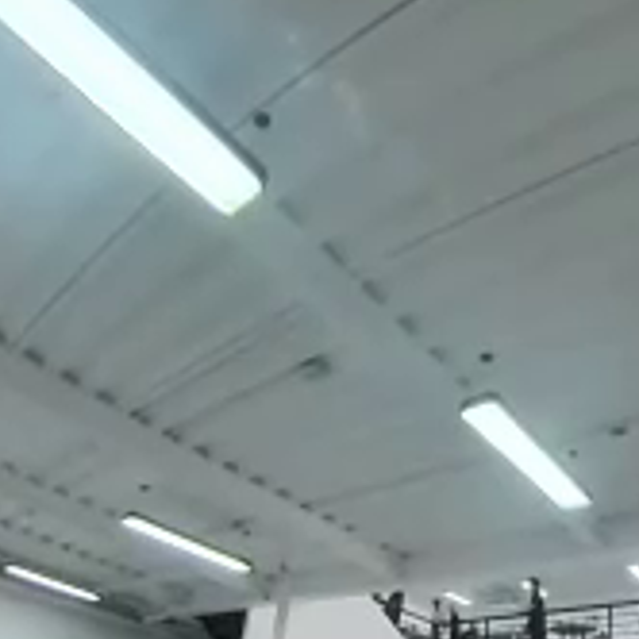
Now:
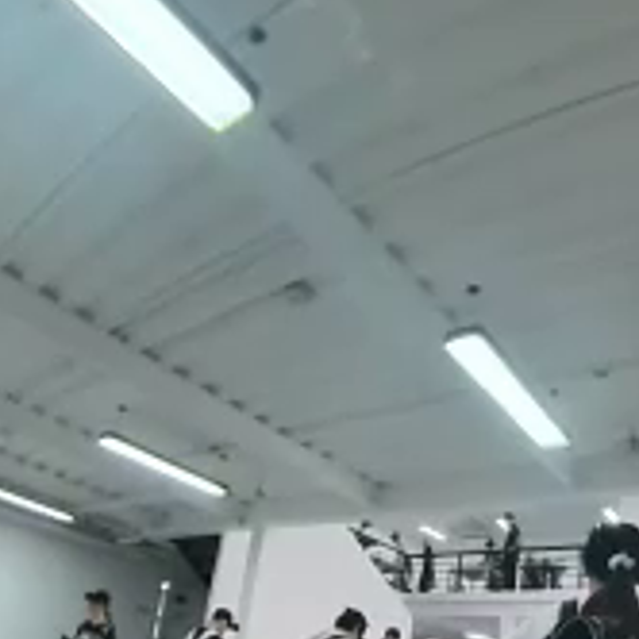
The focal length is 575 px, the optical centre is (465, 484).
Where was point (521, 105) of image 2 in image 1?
[522, 174]
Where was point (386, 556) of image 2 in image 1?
[414, 625]
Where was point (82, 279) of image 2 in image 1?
[102, 362]
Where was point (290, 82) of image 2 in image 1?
[296, 164]
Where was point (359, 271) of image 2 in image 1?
[373, 344]
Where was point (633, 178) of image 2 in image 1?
[637, 237]
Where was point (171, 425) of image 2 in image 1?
[193, 503]
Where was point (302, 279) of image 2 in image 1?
[317, 355]
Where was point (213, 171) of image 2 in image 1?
[226, 253]
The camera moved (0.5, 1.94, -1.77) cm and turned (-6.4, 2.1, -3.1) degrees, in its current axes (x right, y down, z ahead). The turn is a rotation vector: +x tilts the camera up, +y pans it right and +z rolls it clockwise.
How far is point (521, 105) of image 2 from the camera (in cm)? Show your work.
Same point in image 1: (522, 174)
Lens distortion: too large to triangulate
Depth by eye ≈ 188.7 cm
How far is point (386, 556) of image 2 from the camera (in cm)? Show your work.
Same point in image 1: (414, 625)
Lens distortion: small
With the camera's turn undone = (414, 625) rotated by (6.4, -2.1, 3.1) degrees = (388, 555)
Parallax in x = 388 - 386 = 2 px, too small to triangulate
Depth by eye ≈ 587.7 cm
